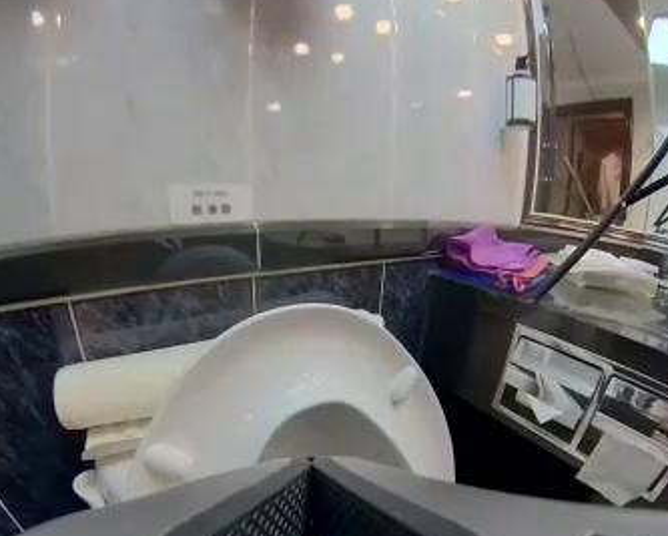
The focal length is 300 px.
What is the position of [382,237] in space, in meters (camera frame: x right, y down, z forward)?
(0.079, -0.050, 0.502)

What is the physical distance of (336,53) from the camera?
0.391 metres

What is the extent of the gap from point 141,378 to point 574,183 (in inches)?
41.93

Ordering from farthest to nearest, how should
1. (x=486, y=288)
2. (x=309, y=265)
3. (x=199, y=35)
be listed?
(x=486, y=288)
(x=309, y=265)
(x=199, y=35)

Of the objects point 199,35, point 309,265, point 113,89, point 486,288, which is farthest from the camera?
point 486,288

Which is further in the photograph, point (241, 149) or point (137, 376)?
point (241, 149)

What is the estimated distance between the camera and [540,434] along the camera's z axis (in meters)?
0.406

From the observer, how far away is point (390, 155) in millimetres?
480

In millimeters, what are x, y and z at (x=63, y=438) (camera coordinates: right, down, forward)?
(-368, 225, 281)

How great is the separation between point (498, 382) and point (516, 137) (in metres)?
0.572

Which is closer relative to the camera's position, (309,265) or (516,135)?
(309,265)

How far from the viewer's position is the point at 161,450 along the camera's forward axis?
0.531 ft

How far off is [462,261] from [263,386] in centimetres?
47.1

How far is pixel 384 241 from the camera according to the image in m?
0.507

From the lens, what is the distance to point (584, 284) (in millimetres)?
546

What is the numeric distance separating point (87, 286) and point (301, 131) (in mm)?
328

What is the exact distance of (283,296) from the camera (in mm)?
428

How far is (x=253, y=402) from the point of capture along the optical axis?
0.633 feet

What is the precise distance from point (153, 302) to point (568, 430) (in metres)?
0.617

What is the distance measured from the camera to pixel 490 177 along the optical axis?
0.640 metres

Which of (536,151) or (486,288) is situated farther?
(536,151)

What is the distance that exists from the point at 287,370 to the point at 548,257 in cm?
71.7

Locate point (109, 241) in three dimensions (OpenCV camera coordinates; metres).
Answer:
(-0.248, -0.035, 0.288)
